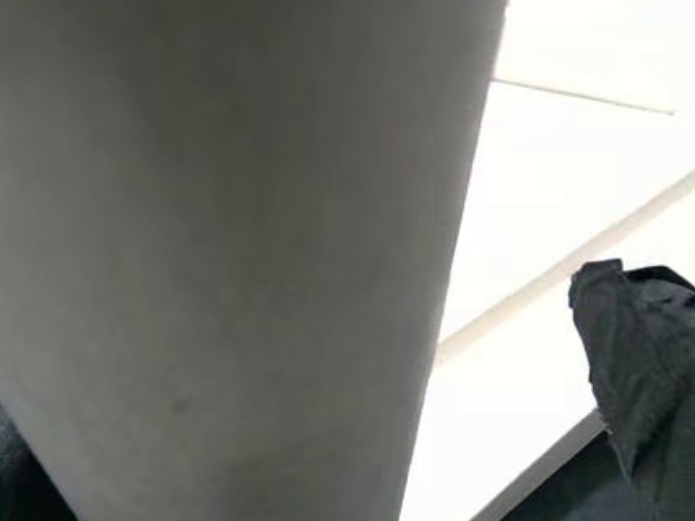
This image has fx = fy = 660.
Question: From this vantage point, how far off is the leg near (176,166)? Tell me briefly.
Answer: 3.8 centimeters, roughly.

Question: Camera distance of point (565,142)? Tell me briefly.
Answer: 29.1 centimeters, roughly.

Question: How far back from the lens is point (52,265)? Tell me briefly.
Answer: Looks like 4.2 centimeters.

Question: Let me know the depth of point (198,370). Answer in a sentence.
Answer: Point (198,370) sits about 4.9 centimeters away.

